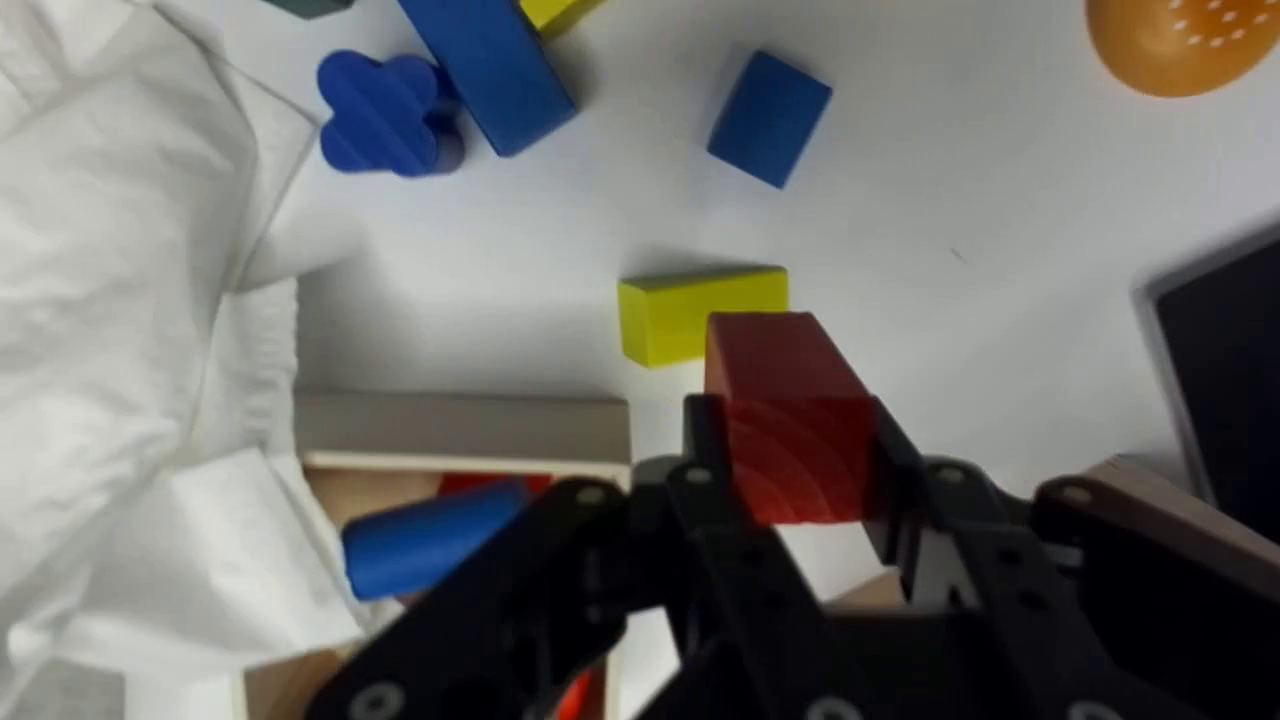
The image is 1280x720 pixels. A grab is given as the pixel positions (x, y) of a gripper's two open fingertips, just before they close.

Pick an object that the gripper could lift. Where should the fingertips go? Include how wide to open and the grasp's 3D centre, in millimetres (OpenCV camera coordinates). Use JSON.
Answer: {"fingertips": [[698, 87], [828, 156]], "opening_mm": 52, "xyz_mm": [41, -84, 255]}

